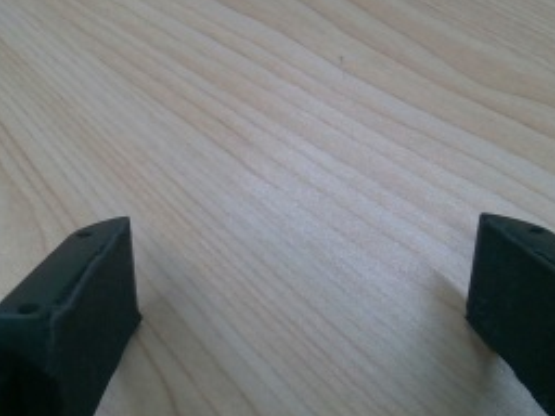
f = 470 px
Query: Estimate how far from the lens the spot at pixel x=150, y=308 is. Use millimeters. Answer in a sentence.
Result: From the lens, the spot at pixel x=150, y=308 is about 104 mm away.
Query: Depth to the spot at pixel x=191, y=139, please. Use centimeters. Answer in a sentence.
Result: From where the picture was taken, the spot at pixel x=191, y=139 is about 12.8 cm away.
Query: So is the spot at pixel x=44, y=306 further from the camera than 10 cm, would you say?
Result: Nope.
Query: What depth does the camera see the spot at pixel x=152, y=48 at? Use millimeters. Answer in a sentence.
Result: The distance between the lens and the spot at pixel x=152, y=48 is 144 mm.
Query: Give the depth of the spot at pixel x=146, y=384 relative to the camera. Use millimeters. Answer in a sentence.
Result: The camera sees the spot at pixel x=146, y=384 at a depth of 96 mm.
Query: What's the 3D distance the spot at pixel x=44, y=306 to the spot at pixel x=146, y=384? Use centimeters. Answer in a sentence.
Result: The spot at pixel x=146, y=384 lies at a distance from the spot at pixel x=44, y=306 of about 4.4 cm.
